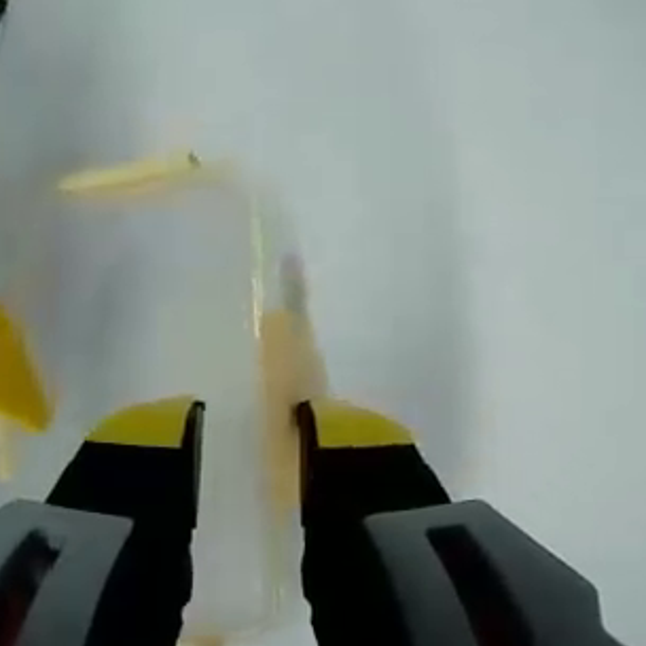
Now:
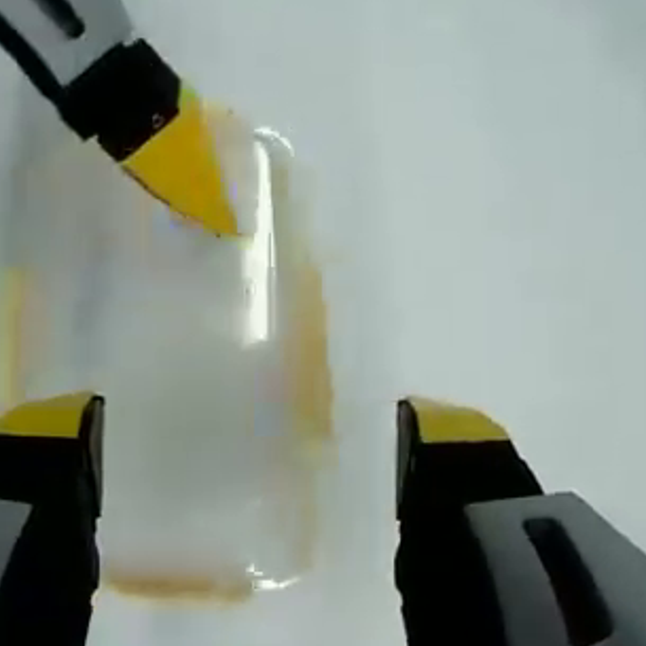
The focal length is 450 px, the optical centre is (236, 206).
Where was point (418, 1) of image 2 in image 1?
[406, 10]
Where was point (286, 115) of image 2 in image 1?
[259, 164]
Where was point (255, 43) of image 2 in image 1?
[227, 87]
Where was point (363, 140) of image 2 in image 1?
[341, 184]
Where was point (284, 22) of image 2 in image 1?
[258, 58]
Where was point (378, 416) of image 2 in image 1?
hidden
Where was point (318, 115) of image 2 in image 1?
[292, 160]
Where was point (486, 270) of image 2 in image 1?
[483, 321]
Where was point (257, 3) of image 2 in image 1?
[230, 41]
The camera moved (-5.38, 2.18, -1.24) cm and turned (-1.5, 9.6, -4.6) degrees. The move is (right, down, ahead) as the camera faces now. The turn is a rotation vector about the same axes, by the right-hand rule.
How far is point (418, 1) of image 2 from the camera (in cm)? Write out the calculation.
In image 1: (406, 10)
Lens distortion: too large to triangulate
Depth ~ 27.3 cm
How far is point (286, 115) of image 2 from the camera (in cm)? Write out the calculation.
In image 1: (259, 164)
Lens distortion: small
Corrected for the turn = (259, 164) rotated by (1.5, -9.6, 4.6) degrees = (187, 151)
Disparity in x = 187 - 286 = -99 px
Pixels from centre = 187 - 236 = -49 px
Depth = (focal length * move right - pixels from centre * move ahead) / disparity = (450 * (-5.38) - (-49) * (-1.24)) / (-99) = (-2421 - 60.76) / (-99) = -2481.76 / (-99) = 25.1 cm
